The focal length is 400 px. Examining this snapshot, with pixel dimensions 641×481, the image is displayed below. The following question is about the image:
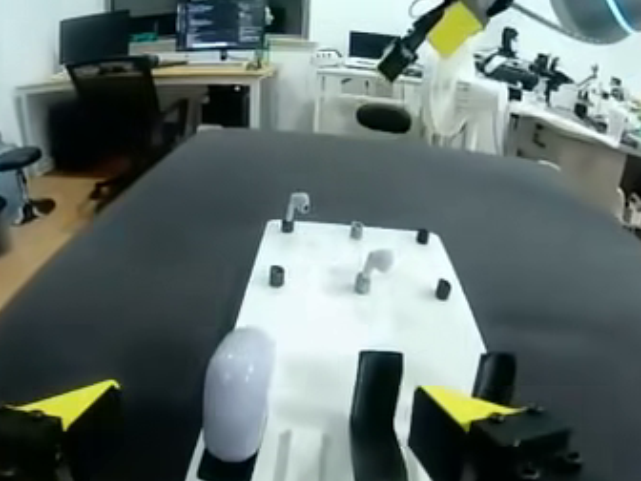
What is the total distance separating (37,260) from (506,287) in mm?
1887

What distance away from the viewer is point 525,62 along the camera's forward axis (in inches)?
61.42

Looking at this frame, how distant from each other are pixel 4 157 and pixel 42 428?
7.694 ft

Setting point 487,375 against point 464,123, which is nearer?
point 487,375

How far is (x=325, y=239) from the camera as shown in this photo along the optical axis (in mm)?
344

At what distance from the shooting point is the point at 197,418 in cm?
18.1

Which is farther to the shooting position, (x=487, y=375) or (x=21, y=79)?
(x=21, y=79)

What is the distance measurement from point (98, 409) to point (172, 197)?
35.9 centimetres

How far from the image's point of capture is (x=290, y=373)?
0.681 ft

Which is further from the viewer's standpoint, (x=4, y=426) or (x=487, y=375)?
(x=487, y=375)

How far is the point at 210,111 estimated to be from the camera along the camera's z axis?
2.120 m

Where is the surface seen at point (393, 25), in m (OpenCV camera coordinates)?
(0.548, -1.466, 2.460)

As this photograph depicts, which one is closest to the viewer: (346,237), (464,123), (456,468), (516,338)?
(456,468)

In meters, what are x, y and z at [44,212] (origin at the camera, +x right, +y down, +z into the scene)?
(-1.596, -0.167, 1.941)

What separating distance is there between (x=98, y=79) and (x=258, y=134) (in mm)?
1398

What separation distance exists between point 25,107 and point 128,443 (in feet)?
9.405

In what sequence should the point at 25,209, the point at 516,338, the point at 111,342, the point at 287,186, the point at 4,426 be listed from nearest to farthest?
the point at 4,426
the point at 111,342
the point at 516,338
the point at 287,186
the point at 25,209

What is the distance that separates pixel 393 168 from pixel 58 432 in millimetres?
531

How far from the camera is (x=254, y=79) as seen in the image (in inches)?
76.25

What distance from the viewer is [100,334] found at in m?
0.223

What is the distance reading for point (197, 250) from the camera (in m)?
0.323

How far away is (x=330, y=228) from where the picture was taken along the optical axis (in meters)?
0.365

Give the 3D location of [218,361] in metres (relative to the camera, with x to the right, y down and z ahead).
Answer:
(-0.037, 0.045, 0.139)
